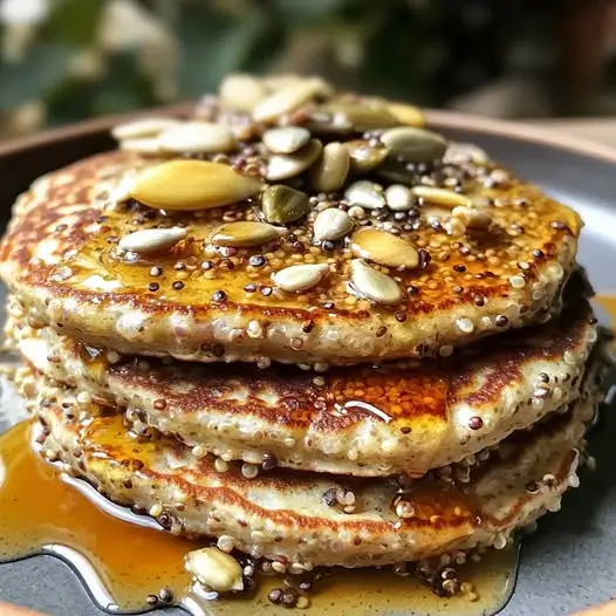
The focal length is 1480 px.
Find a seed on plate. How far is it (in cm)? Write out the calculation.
Location: (191, 185)
Endpoints: (130, 187), (261, 184)
Size in the image = sqrt((261 - 130)^2 + (187 - 184)^2) = 131 px
Actual size: about 2.4 cm
Distance from the camera = focal length * actual size / size in the image = 1480 * 2.4 / 131 = 27.1 cm
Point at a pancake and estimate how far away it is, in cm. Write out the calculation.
Location: (335, 399)
Endpoints: (35, 367), (579, 395)
Size in the image = sqrt((579 - 35)^2 + (395 - 367)^2) = 545 px
Actual size: about 9.3 cm
Distance from the camera = focal length * actual size / size in the image = 1480 * 9.3 / 545 = 25.3 cm
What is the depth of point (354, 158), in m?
0.288
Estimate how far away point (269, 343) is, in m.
0.247
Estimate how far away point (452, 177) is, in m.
0.298
